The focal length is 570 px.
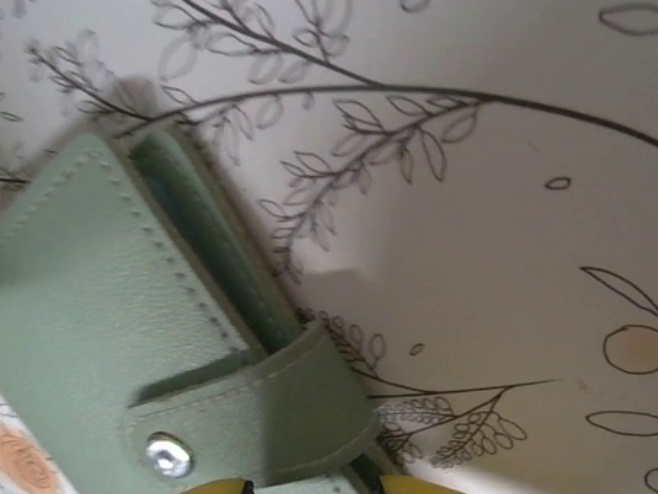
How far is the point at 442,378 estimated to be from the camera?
9.2 cm

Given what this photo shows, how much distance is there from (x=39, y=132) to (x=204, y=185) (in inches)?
1.68

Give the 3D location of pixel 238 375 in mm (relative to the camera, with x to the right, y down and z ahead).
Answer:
(-14, 20, 87)

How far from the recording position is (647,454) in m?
0.082

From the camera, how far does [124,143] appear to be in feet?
0.335

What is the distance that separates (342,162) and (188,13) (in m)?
0.033

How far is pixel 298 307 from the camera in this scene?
0.326 ft

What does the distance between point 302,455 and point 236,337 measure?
22mm

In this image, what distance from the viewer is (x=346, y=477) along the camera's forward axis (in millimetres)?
92

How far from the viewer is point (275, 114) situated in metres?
0.087

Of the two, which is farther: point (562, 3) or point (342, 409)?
point (342, 409)

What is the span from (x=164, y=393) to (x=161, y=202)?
3.4 cm

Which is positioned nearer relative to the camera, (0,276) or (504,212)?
(504,212)

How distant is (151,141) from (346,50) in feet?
0.118

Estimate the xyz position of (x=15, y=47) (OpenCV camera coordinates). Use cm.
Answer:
(-5.8, -3.7, 10.5)

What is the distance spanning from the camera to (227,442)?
9.2 centimetres

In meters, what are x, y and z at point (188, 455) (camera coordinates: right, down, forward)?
(-0.025, 0.036, 0.096)

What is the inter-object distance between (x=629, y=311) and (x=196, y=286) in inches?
2.46

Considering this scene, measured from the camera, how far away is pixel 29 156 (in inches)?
4.49

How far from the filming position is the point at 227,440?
0.303 feet

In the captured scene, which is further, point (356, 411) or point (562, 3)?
point (356, 411)
